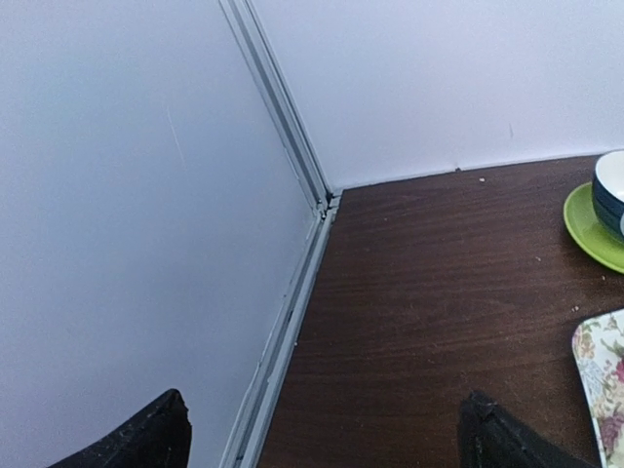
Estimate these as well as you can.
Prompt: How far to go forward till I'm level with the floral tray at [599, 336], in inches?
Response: 2.9 in

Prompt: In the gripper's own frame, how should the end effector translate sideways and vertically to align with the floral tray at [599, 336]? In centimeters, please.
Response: right: 21.0 cm, down: 5.4 cm

